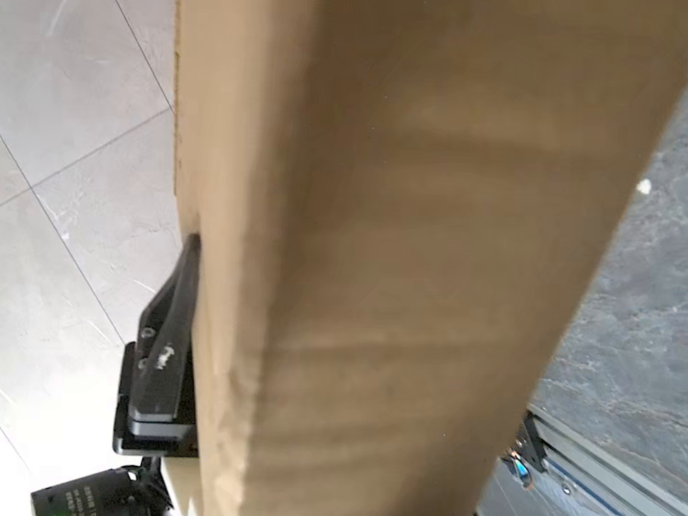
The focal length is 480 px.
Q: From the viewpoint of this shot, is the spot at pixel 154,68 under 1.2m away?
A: yes
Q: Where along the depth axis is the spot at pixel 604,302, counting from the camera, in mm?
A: Approximately 290mm.
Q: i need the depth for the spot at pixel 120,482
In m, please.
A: Maybe 0.256m.
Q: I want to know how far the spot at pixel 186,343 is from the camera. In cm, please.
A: The camera is 20.2cm from the spot at pixel 186,343.
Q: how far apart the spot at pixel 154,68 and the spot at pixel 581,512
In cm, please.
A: It's about 76.9cm.
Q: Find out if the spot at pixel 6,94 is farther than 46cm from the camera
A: yes
